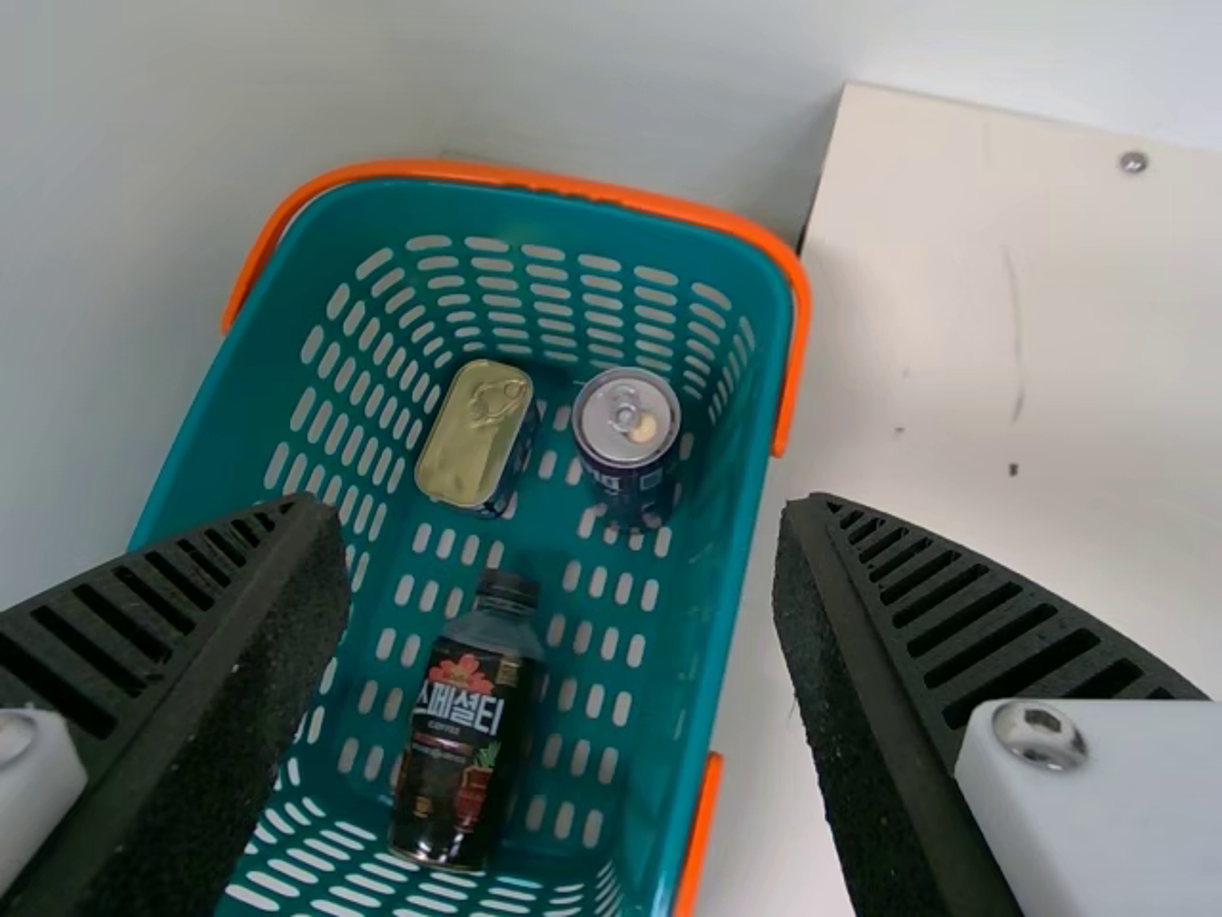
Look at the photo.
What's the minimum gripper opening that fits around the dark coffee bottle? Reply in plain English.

A grasp on the dark coffee bottle requires a jaw opening of about 6.3 centimetres.

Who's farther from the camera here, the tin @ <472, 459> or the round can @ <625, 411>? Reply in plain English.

Checking the tin @ <472, 459> against the round can @ <625, 411>, the farther from the camera turns out to be the tin.

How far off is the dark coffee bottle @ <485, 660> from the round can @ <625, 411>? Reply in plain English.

distance from the round can @ <625, 411> to the dark coffee bottle @ <485, 660> is roughly 16.7 centimetres

